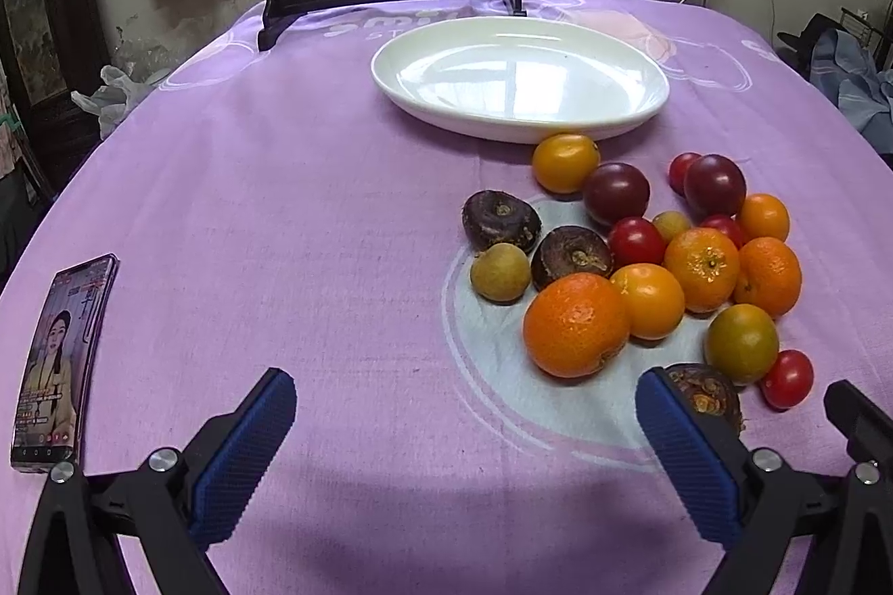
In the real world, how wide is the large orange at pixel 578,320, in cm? ~4.5 centimetres
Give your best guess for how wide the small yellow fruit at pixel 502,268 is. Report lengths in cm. ~2.9 centimetres
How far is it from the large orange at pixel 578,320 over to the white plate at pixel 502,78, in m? ~0.278 metres
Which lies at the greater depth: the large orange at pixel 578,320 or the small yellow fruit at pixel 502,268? The small yellow fruit
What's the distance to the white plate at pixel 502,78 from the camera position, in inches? ~14.1 inches
